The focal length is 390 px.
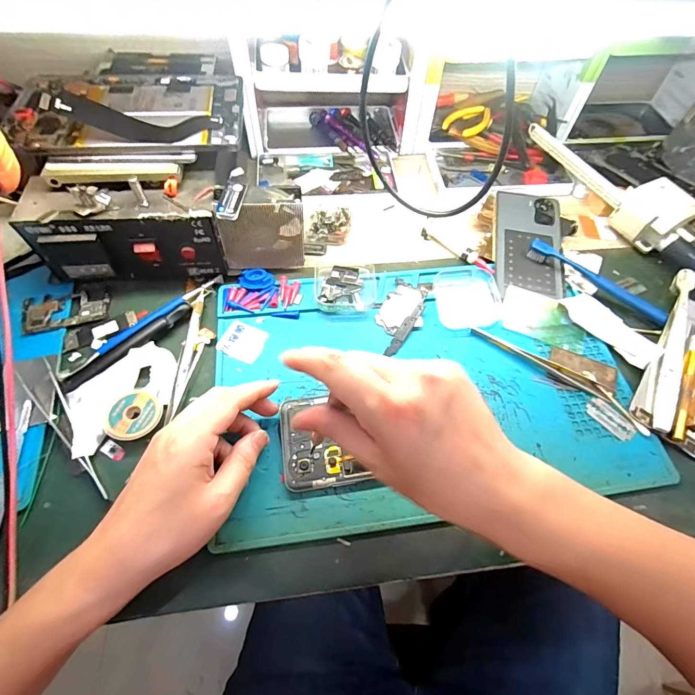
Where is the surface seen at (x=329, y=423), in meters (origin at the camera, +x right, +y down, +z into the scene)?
(-0.011, 0.046, 0.230)

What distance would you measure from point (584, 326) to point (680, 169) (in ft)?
1.017

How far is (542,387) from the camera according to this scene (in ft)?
1.171

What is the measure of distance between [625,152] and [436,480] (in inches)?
23.79

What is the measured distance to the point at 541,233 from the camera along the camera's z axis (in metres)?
0.444

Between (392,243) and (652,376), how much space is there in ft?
0.948

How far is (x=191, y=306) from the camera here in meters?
0.378

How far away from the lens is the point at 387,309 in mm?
388

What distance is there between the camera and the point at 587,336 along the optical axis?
386mm

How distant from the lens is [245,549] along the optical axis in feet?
0.911

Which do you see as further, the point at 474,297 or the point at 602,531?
the point at 474,297

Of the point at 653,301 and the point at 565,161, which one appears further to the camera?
the point at 565,161

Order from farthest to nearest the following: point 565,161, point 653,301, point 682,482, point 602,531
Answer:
point 565,161, point 653,301, point 682,482, point 602,531

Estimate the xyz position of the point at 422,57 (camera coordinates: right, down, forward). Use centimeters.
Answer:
(8.6, -33.3, 44.2)

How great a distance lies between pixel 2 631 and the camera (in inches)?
8.20

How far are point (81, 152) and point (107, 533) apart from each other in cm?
31.3

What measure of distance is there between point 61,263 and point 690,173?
2.426ft

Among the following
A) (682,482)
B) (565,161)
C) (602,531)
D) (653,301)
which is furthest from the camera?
(565,161)

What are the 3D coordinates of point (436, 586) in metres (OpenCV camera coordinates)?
(0.214, 0.574, 0.924)

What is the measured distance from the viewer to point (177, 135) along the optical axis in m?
0.354

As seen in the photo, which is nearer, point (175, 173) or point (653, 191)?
point (175, 173)

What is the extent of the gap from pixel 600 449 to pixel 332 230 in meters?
0.343

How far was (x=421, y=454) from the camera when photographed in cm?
18.9
